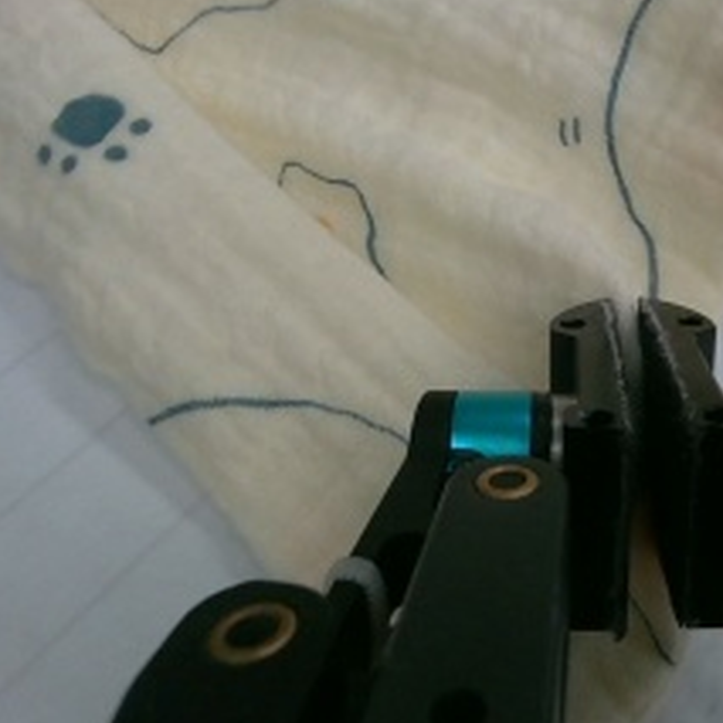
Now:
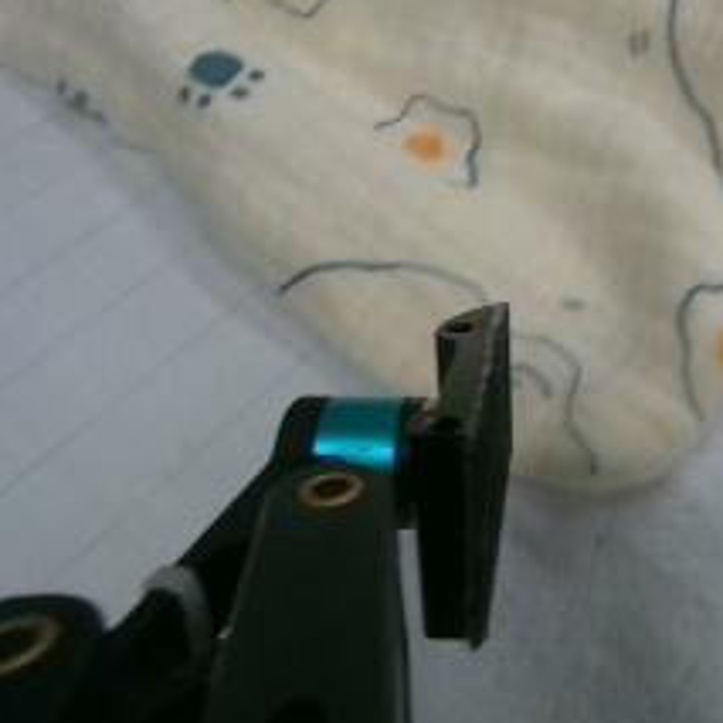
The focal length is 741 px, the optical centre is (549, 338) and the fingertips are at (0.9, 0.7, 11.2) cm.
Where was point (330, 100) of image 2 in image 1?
[230, 167]
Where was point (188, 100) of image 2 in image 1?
[51, 158]
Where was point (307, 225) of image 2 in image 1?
[188, 341]
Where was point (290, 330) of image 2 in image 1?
[169, 472]
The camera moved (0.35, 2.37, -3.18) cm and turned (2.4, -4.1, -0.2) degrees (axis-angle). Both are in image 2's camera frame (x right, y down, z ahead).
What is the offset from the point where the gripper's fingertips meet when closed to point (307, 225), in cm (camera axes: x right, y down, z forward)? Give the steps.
Same point in image 1: (188, 341)
Lens distortion: small
Without the rotation = (188, 341) rotated by (-2.4, 4.1, 0.2) degrees = (251, 370)
Shift in y = 370 - 225 = 145 px
Pixels from centre = 370 - 338 = 32 px
Depth = (focal length * move down - pixels from centre * move ahead) / shift = (741 * 2.37 - 32 * (-3.18)) / 145 = (1756.17 - (-101.76)) / 145 = 1857.93 / 145 = 12.8 cm
Right of the camera = (x - centre x) * depth / focal length = (307 - 549) * 12.8 / 741 = -4.2 cm
Down from the camera = (y - centre y) * depth / focal length = (225 - 338) * 12.8 / 741 = -2.0 cm
Offset = (right, down, depth) - fingertips = (-4.2, -2.0, 12.8) - (0.9, 0.7, 11.2) = (-5.1, -2.7, 1.6) cm
Between the fingers? no
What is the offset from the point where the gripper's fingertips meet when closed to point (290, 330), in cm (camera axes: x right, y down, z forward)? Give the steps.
Same point in image 1: (169, 472)
Lens distortion: small
Without the rotation = (169, 472) rotated by (-2.4, 4.1, 0.2) degrees = (230, 498)
Shift in y = 498 - 330 = 168 px
Pixels from centre = 498 - 338 = 160 px
Depth = (focal length * move down - pixels from centre * move ahead) / shift = (741 * 2.37 - 160 * (-3.18)) / 168 = (1756.17 - (-508.8)) / 168 = 2264.97 / 168 = 13.5 cm
Right of the camera = (x - centre x) * depth / focal length = (290 - 549) * 13.5 / 741 = -4.7 cm
Down from the camera = (y - centre y) * depth / focal length = (330 - 338) * 13.5 / 741 = -0.1 cm
Offset = (right, down, depth) - fingertips = (-4.7, -0.1, 13.5) - (0.9, 0.7, 11.2) = (-5.6, -0.8, 2.3) cm
Between the fingers? no
